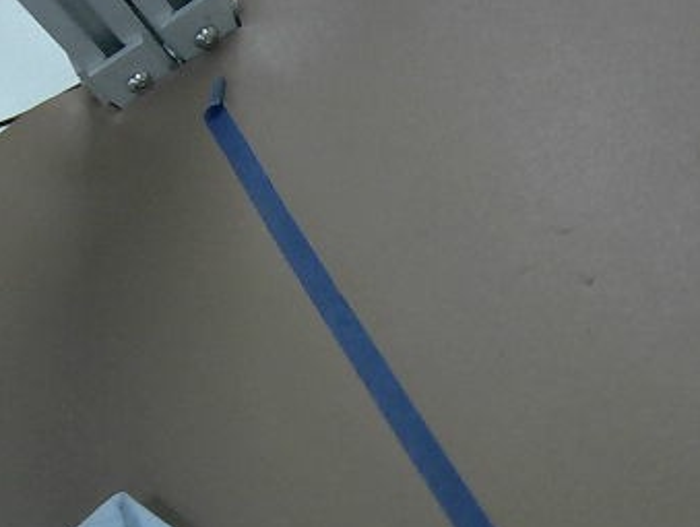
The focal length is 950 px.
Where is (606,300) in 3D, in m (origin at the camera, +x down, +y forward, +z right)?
(0.012, 0.296, 0.081)

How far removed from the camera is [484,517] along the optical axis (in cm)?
27.8

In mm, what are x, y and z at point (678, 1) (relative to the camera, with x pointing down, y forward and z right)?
(-96, 340, 119)

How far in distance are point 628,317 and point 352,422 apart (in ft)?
0.311

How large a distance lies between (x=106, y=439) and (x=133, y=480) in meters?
0.020

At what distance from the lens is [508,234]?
0.320m

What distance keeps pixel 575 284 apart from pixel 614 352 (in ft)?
0.090

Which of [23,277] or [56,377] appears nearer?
[56,377]

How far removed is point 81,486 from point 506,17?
0.754ft

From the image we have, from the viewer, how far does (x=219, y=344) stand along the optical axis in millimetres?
343

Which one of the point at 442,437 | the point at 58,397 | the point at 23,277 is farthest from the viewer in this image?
the point at 23,277

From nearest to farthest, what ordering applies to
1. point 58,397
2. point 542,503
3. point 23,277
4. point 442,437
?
point 542,503 → point 442,437 → point 58,397 → point 23,277

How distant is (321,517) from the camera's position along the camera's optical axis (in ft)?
0.976

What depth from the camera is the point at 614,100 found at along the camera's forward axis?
1.085 ft

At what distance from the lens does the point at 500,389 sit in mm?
295

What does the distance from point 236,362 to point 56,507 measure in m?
0.078

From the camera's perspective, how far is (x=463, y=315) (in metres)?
0.312

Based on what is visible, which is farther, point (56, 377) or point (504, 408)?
point (56, 377)

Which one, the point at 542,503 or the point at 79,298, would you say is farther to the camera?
the point at 79,298

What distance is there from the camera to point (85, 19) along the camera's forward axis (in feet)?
1.234

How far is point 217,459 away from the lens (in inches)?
12.64

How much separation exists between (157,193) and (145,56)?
56 millimetres

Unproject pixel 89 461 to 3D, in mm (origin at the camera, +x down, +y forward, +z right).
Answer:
(69, 340, -89)
